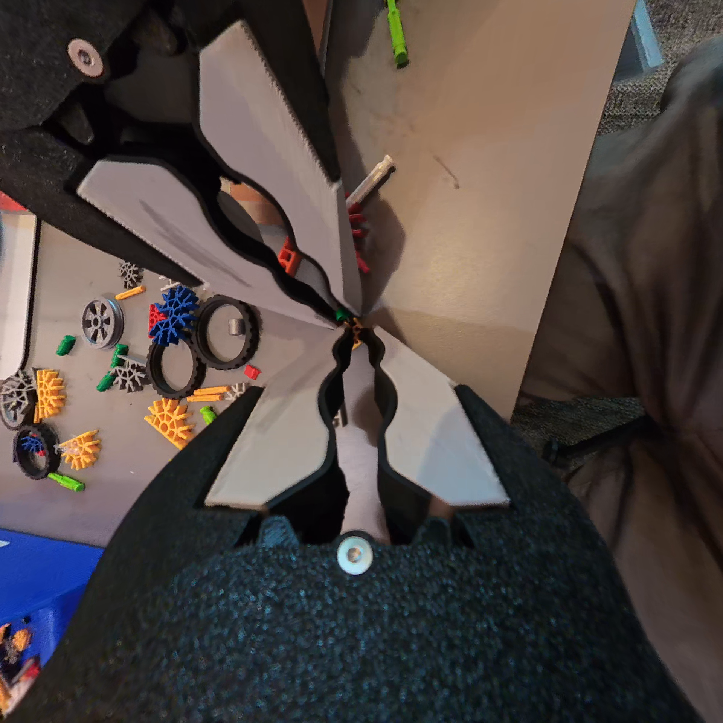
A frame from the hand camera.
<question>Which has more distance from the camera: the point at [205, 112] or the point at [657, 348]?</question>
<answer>The point at [657, 348], by depth.</answer>
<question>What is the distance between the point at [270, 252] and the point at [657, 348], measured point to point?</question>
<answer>About 246 mm apart.</answer>
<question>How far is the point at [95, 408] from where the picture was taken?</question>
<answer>225 mm.</answer>
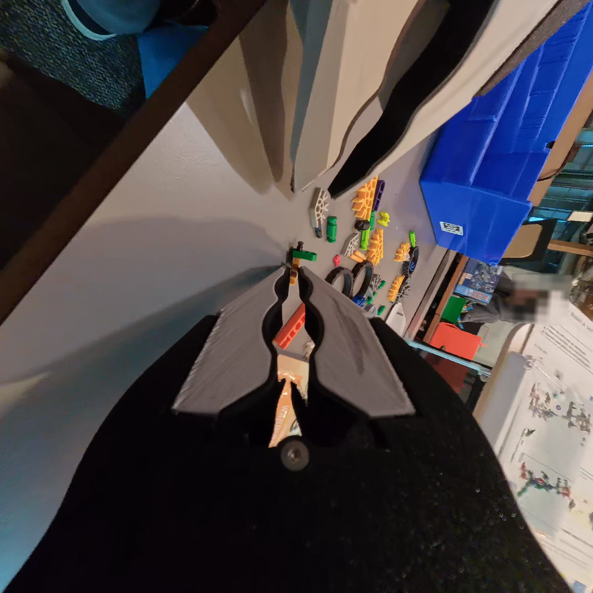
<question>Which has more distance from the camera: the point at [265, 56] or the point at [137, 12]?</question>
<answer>The point at [137, 12], by depth.</answer>
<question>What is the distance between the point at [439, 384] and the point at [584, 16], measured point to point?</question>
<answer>About 421 mm apart.</answer>
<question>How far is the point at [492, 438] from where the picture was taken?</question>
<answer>305 mm.</answer>
